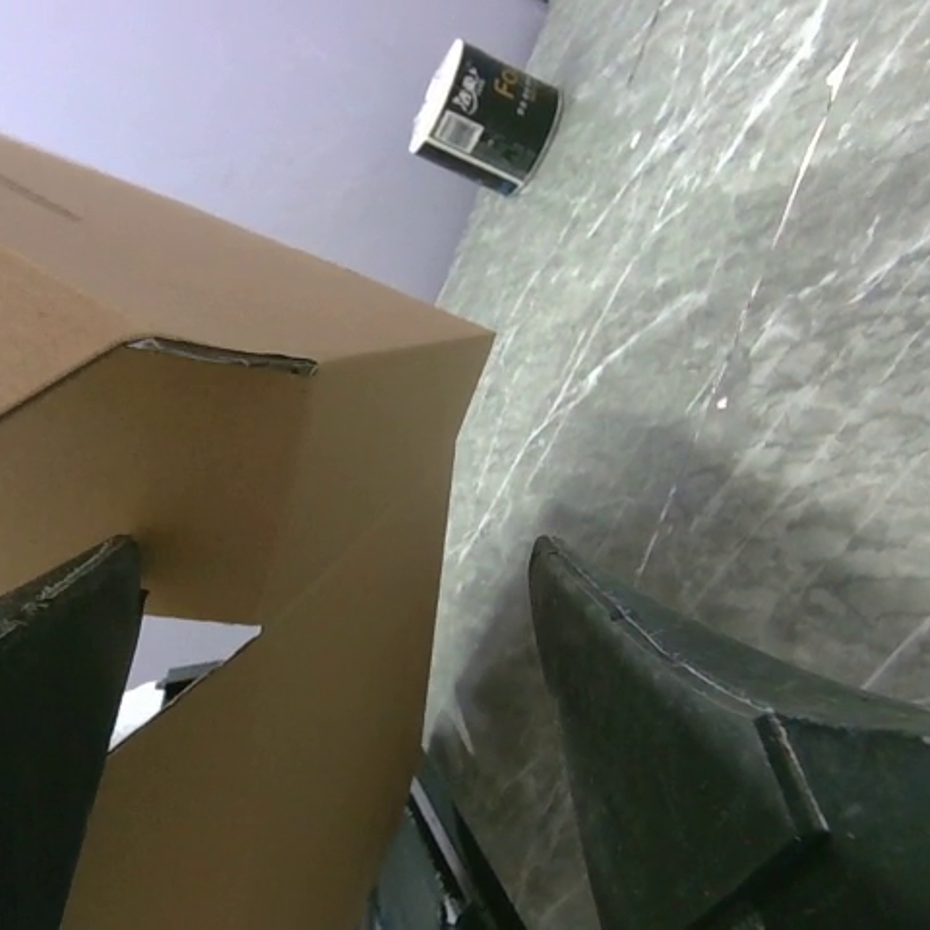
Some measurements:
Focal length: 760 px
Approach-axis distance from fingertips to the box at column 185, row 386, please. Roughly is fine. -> 2 cm from the fingertips.
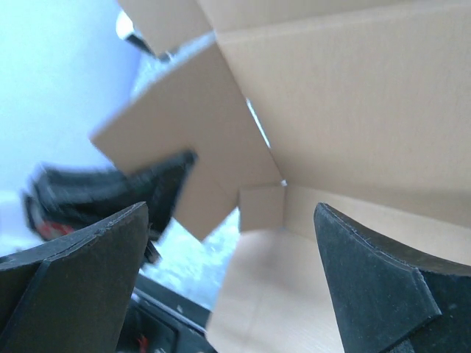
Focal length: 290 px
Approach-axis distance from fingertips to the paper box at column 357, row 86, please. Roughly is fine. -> 8 cm from the fingertips.
